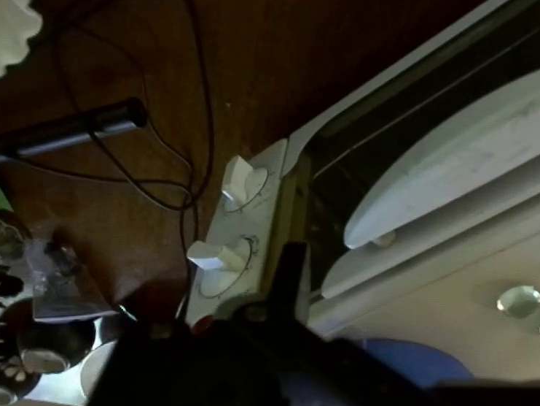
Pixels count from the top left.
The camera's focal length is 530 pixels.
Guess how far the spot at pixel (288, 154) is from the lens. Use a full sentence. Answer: The spot at pixel (288, 154) is at a depth of 0.371 metres.
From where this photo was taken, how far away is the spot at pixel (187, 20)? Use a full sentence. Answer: Relative to the camera, the spot at pixel (187, 20) sits at a depth of 0.375 metres.
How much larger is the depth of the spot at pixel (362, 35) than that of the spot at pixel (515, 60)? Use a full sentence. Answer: The distance from the camera to the spot at pixel (362, 35) exceeds that to the spot at pixel (515, 60) by 0.079 metres.
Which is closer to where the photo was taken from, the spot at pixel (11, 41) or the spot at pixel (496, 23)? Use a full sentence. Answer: Out of the spot at pixel (11, 41) and the spot at pixel (496, 23), closest to the camera is the spot at pixel (496, 23).
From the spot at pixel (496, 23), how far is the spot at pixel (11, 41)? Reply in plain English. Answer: Straight-line distance, the spot at pixel (496, 23) to the spot at pixel (11, 41): 0.293 metres.
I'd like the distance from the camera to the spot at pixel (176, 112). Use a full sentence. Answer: The distance from the camera to the spot at pixel (176, 112) comes out to 0.423 metres.
